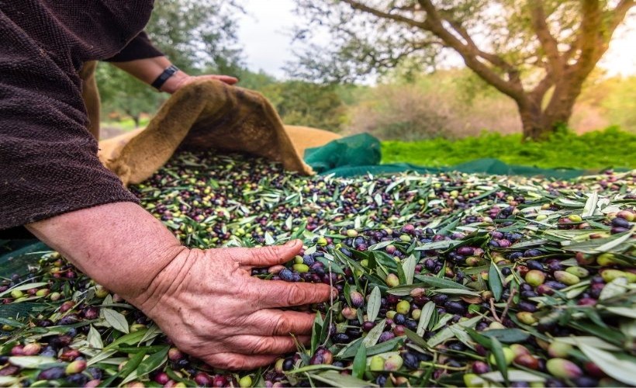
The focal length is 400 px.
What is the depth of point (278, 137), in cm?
119.7
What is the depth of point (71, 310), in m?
0.55
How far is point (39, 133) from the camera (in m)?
0.47
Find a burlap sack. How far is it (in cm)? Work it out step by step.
Position in the image: (211, 129)
Edges: (99, 143), (339, 136)
Size in pixels = sqrt((339 - 99)^2 + (143 - 136)^2) = 240 px
Actual size: about 65.0 cm
Distance from the camera = focal length * actual size / size in pixels = 400 * 65.0 / 240 = 108.3 cm
